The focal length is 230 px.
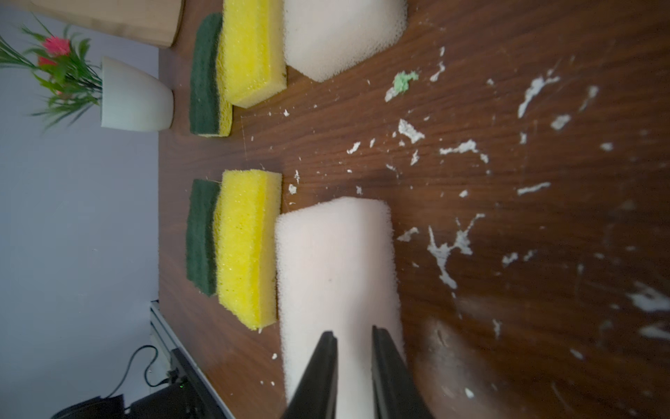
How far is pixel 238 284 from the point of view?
7.75 inches

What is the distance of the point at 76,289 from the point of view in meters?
0.46

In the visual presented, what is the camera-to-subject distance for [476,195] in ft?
0.35

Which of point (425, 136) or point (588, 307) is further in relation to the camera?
point (425, 136)

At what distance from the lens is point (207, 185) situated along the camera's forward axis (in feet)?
0.85

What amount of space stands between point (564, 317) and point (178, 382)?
1.475 feet

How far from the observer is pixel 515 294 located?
0.306ft

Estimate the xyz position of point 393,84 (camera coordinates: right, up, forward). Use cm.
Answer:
(2.9, 6.8, 13.8)

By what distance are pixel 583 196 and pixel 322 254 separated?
10.2 centimetres

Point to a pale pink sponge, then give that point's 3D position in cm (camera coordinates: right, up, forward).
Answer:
[337, 261], at (-0.2, -2.2, 10.8)

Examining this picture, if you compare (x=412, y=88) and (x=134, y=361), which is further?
(x=134, y=361)

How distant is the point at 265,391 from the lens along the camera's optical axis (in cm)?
20.5

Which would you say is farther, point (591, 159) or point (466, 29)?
point (466, 29)

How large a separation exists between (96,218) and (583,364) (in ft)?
2.33

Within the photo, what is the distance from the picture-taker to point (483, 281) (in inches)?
3.98

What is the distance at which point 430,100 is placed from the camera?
0.401ft

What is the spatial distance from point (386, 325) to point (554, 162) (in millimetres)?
93

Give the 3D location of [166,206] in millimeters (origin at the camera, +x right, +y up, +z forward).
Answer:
(-344, 4, 455)
